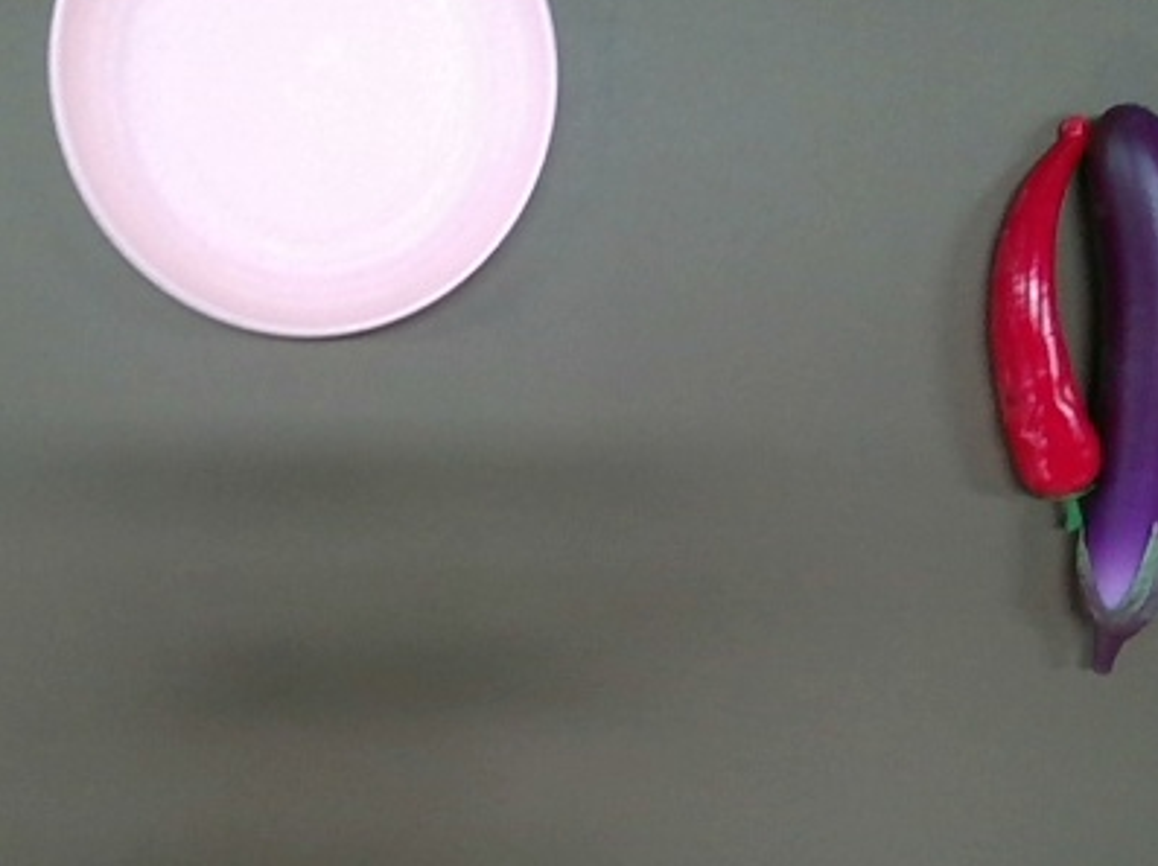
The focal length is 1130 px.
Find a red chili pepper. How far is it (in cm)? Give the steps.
Pixel: (1048, 430)
Edge pixels: (1037, 163), (1049, 498)
Apparent size = sqrt((1049 - 1037)^2 + (498 - 163)^2) = 335 px
Real size ≈ 14.3 cm
Depth = focal length * real size / apparent size = 1130 * 14.3 / 335 = 48.2 cm
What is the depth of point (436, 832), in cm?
53.6
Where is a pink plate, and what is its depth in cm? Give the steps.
Pixel: (304, 71)
Edge pixels: (51, 77), (555, 77)
Apparent size = 555 - 51 = 504 px
Real size ≈ 19.7 cm
Depth = focal length * real size / apparent size = 1130 * 19.7 / 504 = 44.2 cm
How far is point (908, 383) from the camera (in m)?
0.498
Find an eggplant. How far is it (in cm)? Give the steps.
Pixel: (1153, 266)
Edge pixels: (1140, 632), (1152, 113)
Apparent size = sqrt((1152 - 1140)^2 + (632 - 113)^2) = 519 px
Real size ≈ 22.1 cm
Depth = focal length * real size / apparent size = 1130 * 22.1 / 519 = 48.1 cm
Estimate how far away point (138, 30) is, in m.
0.447
